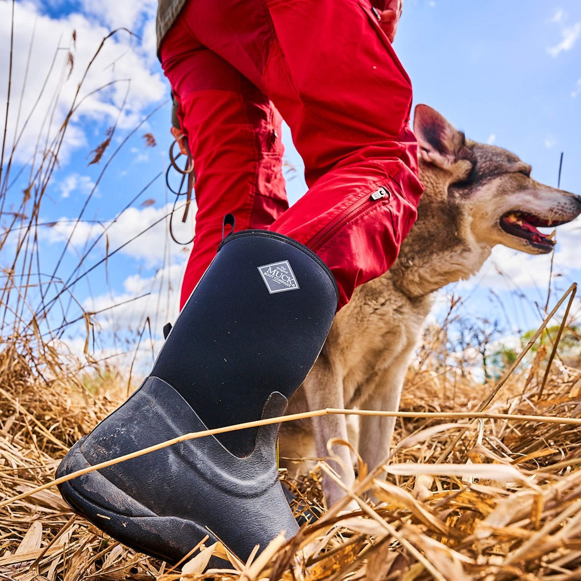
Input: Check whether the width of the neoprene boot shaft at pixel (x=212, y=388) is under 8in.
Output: Yes
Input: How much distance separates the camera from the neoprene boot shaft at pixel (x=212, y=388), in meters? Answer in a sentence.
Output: From where the picture was taken, the neoprene boot shaft at pixel (x=212, y=388) is about 0.803m away.
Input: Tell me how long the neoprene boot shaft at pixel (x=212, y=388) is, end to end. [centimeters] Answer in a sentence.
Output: The real-world length of the neoprene boot shaft at pixel (x=212, y=388) comes to approximately 37.0cm.
